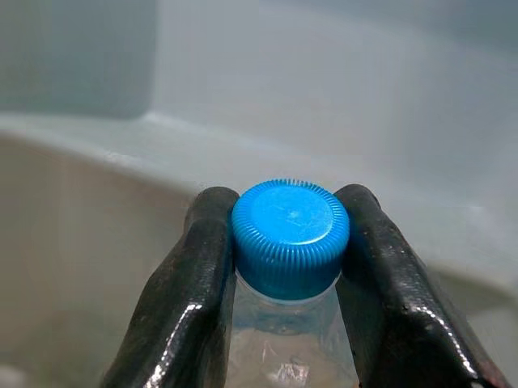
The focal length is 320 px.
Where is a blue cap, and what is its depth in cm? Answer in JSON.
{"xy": [290, 224], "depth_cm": 7.7}
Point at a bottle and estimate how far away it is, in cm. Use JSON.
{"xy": [294, 271], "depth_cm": 7.2}
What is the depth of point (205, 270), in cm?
6.2
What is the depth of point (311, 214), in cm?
8.0
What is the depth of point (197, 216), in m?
0.08
